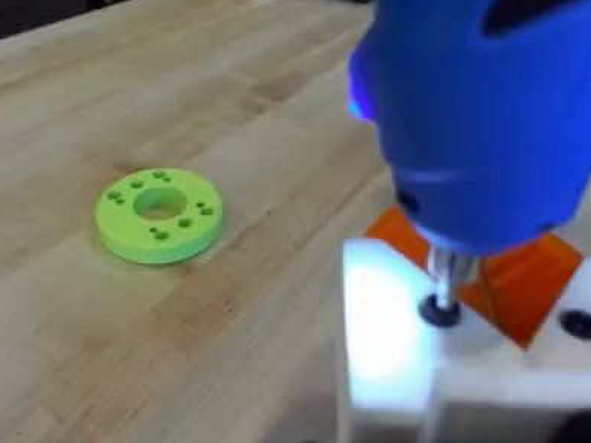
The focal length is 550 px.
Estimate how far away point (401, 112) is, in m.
0.117
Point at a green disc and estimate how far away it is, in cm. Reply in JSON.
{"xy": [159, 209], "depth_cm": 41.0}
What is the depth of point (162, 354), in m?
0.318
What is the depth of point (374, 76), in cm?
11.6
